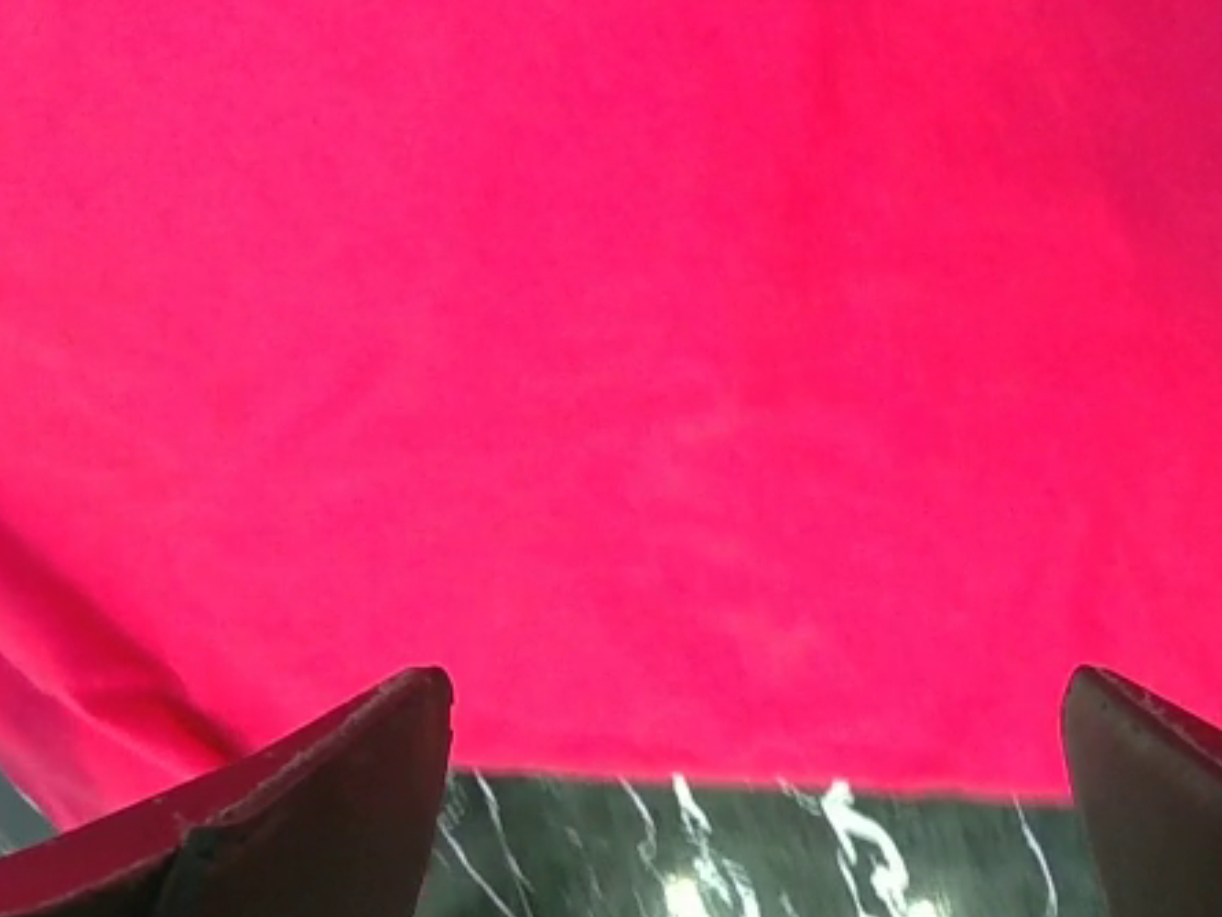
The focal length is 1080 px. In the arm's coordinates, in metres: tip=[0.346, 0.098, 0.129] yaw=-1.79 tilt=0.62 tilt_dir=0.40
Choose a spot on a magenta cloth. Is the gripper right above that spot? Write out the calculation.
Magenta cloth: pixel (740, 322)
Spot straight below the gripper: (951, 461)
Gap right in the image ≈ -0.052 m
Gap up in the image ≈ 0.029 m
Image right, in the arm's axes = (cos(yaw), sin(yaw)) = (cos(-1.79), sin(-1.79)) = (-0.217, -0.976)
Image up, in the arm's axes = (-sin(yaw), cos(yaw)) = (0.976, -0.217)
Move = gap right × image right + gap up × image up = -0.052 × (-0.217, -0.976) + 0.029 × (0.976, -0.217) = (0.040, 0.044) m
New position = tip + move = (0.346, 0.098) + (0.040, 0.044) = (0.386, 0.142) m
Distance to move = √(0.040² + 0.044²) = 0.059 m
Lined up (within 0.02 m)? 0.059 ≥ 0.02, so no
